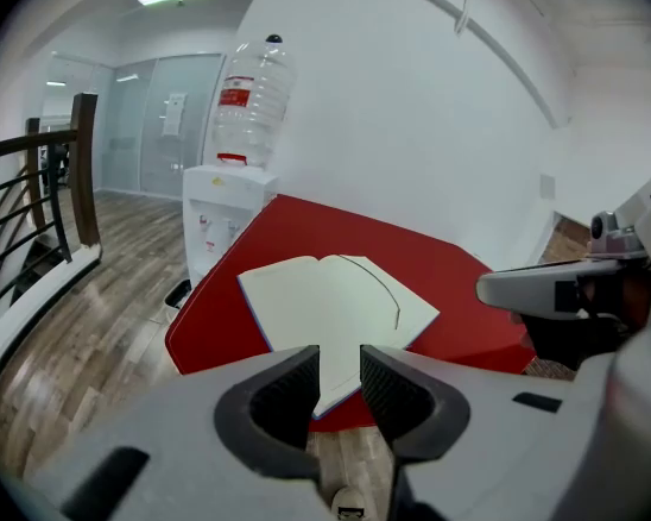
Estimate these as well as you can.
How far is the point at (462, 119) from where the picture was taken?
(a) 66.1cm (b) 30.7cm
(a)
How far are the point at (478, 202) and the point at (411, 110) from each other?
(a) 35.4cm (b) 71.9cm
(b)
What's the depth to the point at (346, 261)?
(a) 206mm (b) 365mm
(b)
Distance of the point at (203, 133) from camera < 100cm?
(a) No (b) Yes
(a)
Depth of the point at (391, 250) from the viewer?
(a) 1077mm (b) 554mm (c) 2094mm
(b)
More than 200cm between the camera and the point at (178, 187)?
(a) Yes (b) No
(a)
